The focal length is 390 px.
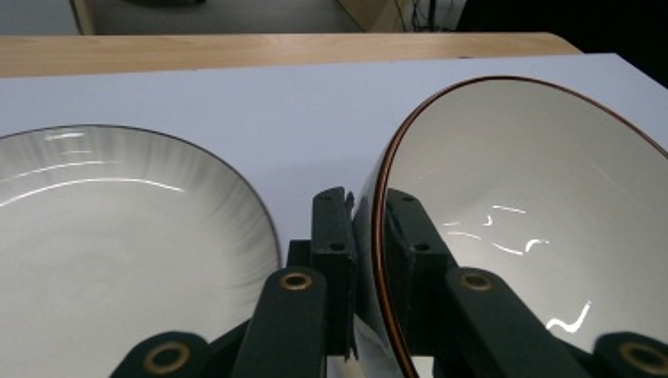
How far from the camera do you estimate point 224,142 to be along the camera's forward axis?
0.275 meters

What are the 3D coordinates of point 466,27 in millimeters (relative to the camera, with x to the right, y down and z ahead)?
(467, -572, 1387)

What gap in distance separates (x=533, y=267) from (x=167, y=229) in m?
0.183

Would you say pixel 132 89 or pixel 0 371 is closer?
pixel 0 371

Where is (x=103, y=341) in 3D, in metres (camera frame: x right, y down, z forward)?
(-0.104, 0.069, 0.169)

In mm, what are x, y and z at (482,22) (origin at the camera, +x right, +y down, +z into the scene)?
(498, -561, 1319)

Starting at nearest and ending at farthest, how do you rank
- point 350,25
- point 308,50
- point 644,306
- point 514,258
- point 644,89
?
point 644,306, point 514,258, point 308,50, point 644,89, point 350,25

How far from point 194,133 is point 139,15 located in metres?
1.488

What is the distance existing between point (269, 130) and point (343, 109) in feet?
0.242

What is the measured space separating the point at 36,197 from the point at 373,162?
214mm

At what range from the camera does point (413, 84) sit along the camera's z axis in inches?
15.23

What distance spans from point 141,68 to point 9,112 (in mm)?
118

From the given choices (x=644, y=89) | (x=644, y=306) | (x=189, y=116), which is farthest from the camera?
(x=644, y=89)

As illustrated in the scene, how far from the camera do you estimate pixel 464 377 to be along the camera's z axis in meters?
0.063

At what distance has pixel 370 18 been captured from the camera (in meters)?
1.752

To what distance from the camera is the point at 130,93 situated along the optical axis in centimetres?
28.7

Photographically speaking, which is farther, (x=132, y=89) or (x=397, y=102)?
(x=397, y=102)

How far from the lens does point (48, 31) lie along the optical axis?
112.1cm

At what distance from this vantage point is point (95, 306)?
0.177 metres

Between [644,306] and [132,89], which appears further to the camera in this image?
[132,89]

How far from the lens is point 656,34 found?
857 mm

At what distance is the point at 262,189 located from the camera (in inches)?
10.02

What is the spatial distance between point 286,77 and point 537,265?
0.854 ft
